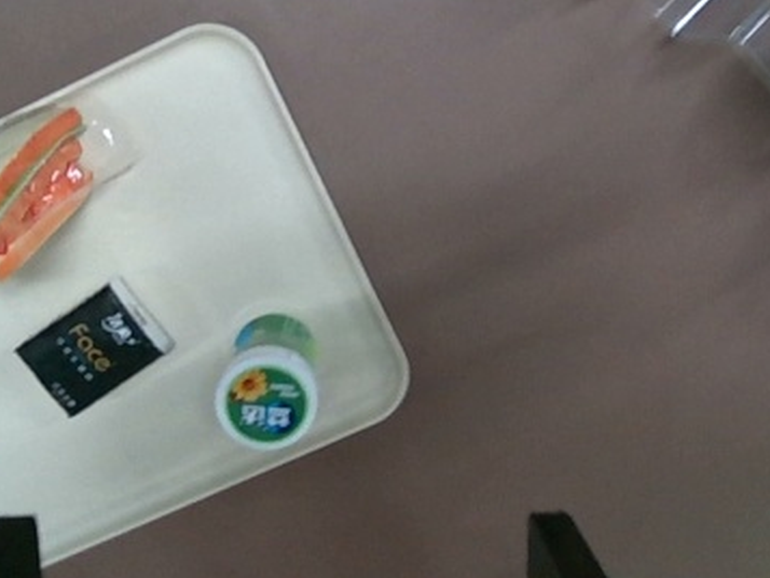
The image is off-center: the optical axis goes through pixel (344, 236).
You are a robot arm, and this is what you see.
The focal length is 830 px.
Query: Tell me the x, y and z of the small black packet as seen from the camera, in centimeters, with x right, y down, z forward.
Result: (-14.7, 6.6, 49.0)
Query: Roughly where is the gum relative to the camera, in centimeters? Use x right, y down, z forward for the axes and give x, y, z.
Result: (-4.1, 8.6, 44.2)
